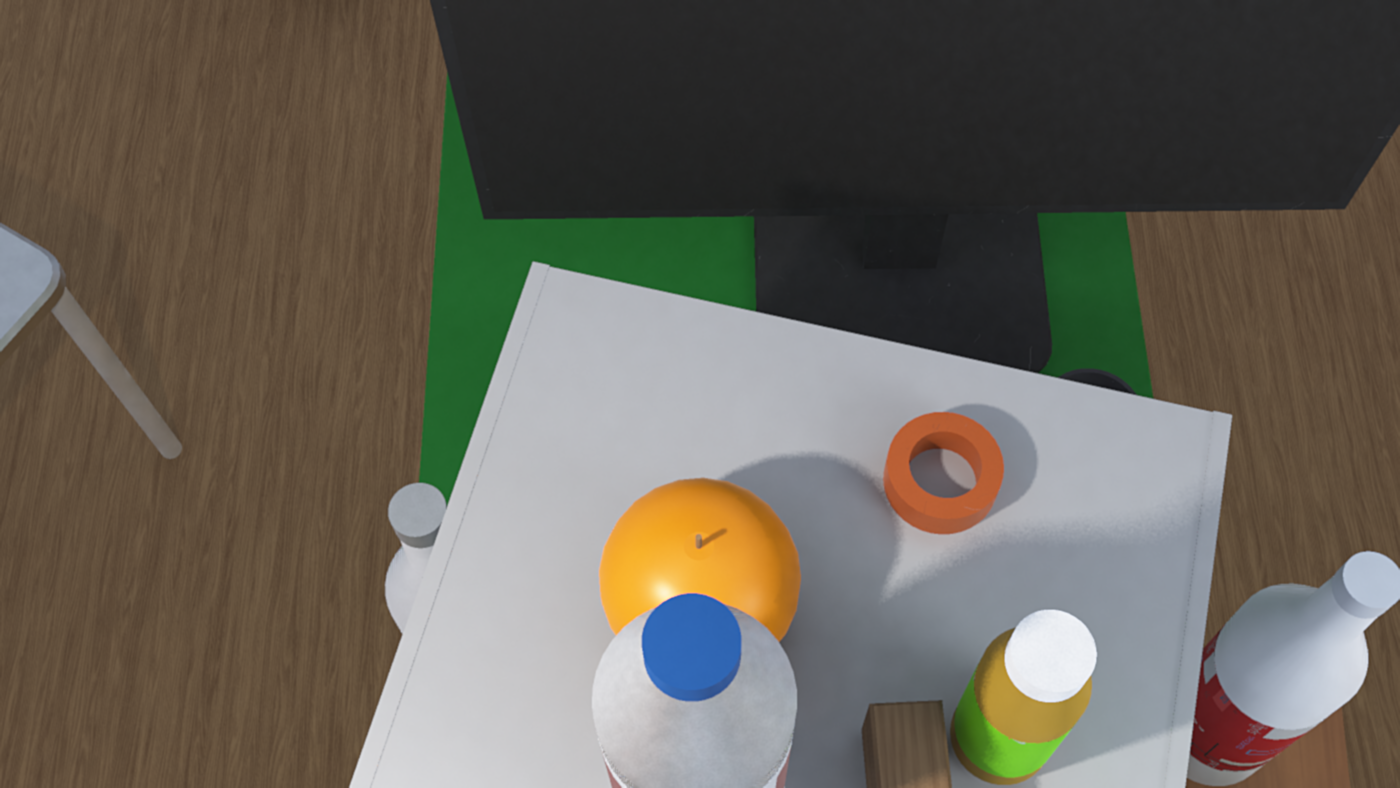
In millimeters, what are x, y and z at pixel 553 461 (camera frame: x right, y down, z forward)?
(-67, 31, 735)

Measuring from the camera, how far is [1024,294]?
122.3 cm

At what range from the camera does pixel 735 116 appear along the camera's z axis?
1039 millimetres

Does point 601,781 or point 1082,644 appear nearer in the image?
point 1082,644

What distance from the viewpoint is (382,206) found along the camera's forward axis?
7.646 feet

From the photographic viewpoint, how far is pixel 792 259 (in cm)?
123.9

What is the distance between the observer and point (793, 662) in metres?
0.693

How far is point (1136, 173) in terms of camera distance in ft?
3.612

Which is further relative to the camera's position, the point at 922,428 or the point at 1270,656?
the point at 1270,656

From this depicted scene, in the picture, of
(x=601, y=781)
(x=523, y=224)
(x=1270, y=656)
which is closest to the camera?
(x=601, y=781)

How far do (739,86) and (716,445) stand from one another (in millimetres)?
348

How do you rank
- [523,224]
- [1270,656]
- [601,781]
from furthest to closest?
[523,224] > [1270,656] > [601,781]

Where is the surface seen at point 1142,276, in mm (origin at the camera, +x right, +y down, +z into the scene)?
(620, -165, 2266)

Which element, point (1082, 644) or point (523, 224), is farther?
point (523, 224)

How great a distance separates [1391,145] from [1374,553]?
5.682ft

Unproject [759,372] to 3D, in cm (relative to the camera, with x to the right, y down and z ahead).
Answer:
(2.8, -1.0, 75.4)

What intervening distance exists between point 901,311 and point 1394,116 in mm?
363

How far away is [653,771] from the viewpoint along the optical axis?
519 mm

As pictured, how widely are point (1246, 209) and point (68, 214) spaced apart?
1762 millimetres

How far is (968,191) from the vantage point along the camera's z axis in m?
1.119

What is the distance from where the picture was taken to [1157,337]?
2223 mm

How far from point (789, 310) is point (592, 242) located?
16.6cm

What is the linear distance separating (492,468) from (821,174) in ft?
1.461
